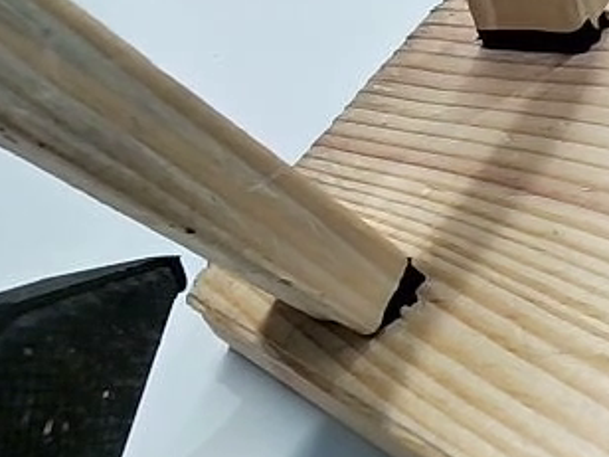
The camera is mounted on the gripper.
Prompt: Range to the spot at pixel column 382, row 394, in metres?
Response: 0.120

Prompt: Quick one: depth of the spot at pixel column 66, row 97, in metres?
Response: 0.090

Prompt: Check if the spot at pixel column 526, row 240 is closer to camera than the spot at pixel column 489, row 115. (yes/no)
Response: yes

